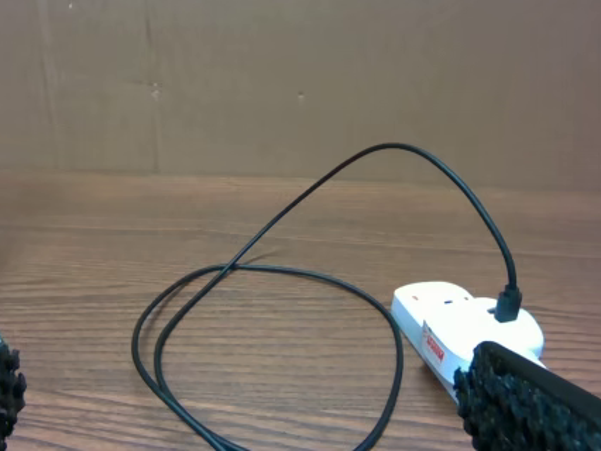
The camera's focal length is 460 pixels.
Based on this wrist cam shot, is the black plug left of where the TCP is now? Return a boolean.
False
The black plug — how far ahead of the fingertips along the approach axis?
15.7 cm.
